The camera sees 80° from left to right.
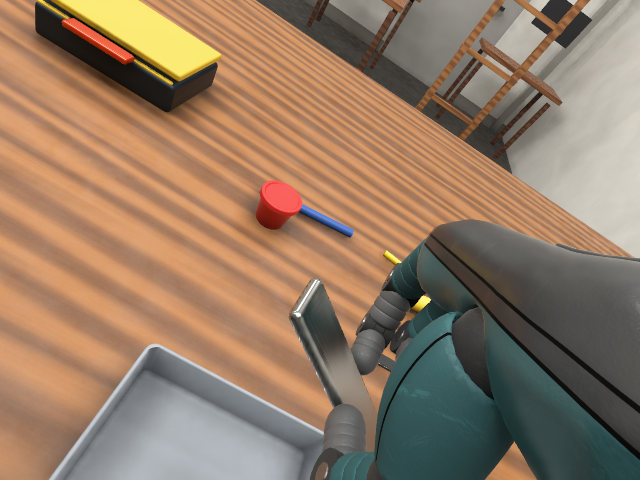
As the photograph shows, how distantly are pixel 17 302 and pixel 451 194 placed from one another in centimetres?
93.9

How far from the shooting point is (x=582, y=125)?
10.974ft

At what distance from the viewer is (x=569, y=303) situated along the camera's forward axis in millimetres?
63

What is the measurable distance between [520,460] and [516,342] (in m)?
0.630

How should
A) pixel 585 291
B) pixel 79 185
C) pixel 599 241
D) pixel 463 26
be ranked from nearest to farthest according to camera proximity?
1. pixel 585 291
2. pixel 79 185
3. pixel 599 241
4. pixel 463 26

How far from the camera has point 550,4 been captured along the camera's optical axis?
10.985 ft

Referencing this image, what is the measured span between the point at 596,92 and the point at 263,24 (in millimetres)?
3547

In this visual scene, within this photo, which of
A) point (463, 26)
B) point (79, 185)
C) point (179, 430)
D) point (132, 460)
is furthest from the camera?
point (463, 26)

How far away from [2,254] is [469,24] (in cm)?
481.1

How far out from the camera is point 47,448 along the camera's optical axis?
32.0 cm

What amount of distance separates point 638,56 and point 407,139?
3.356m

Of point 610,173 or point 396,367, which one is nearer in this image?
point 396,367

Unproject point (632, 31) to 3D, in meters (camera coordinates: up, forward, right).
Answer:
(1.872, 3.441, 2.806)

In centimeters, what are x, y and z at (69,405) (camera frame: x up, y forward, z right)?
(-14.9, 34.6, -22.6)

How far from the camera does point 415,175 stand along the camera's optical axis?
99.7 centimetres

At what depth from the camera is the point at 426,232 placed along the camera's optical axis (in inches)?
33.06

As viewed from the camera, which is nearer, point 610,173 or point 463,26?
point 610,173

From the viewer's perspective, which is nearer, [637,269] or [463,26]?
[637,269]

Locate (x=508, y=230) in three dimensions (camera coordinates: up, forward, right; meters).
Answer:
(0.003, 0.109, 0.054)

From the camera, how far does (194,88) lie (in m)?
0.714

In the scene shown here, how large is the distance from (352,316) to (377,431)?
48.6 cm

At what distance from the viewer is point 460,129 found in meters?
4.127

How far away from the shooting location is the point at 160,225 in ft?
1.695
